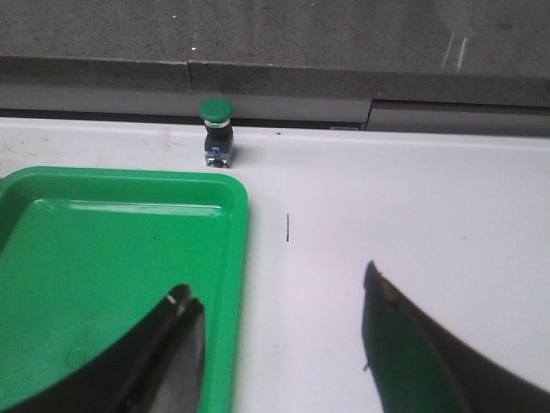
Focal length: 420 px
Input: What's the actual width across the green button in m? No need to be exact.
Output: 0.03 meters
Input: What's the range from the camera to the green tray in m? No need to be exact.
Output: 0.43 meters
